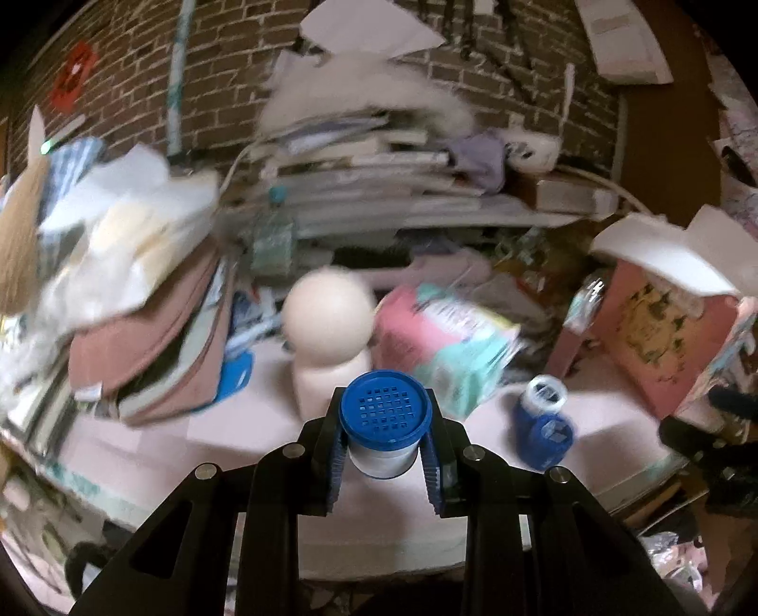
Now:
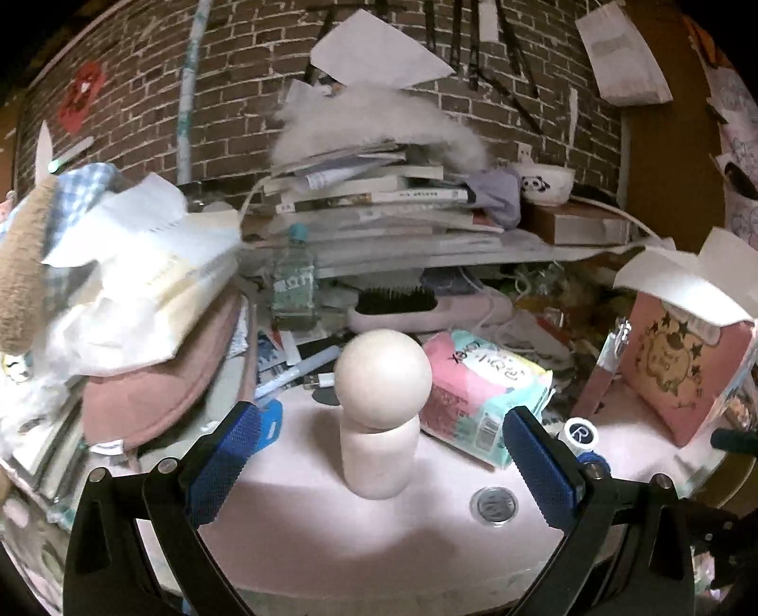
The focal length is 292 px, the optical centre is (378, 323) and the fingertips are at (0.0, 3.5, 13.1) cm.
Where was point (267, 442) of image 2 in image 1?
[236, 389]
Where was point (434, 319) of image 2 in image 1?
[406, 276]
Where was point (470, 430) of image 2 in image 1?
[425, 378]
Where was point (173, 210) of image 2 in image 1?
[156, 176]
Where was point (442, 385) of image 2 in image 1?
[398, 334]
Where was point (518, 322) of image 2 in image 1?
[495, 284]
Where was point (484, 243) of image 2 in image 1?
[462, 206]
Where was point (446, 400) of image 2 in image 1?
[401, 349]
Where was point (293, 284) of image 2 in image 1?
[272, 243]
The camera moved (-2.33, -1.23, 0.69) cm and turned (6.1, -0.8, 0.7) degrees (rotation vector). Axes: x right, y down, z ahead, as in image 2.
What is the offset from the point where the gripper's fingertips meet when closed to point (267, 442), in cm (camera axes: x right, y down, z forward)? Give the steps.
Same point in image 1: (236, 389)
Lens distortion: too large to triangulate
Estimated depth ~ 17.8 cm
Right of the camera ~ -7.6 cm
Down from the camera ~ 8.2 cm
Offset = (right, down, depth) - fingertips = (-7.6, 8.2, 17.8) - (0.0, 3.5, 13.1) = (-7.6, 4.7, 4.7) cm
Between the fingers? no
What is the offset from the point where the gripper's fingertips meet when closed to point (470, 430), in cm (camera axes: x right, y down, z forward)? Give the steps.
Same point in image 1: (425, 378)
Lens distortion: too large to triangulate
Estimated depth ~ 16.1 cm
Right of the camera ~ 5.5 cm
Down from the camera ~ 6.4 cm
Offset = (right, down, depth) - fingertips = (5.5, 6.4, 16.1) - (0.0, 3.5, 13.1) = (5.5, 2.9, 3.0) cm
Between the fingers? no
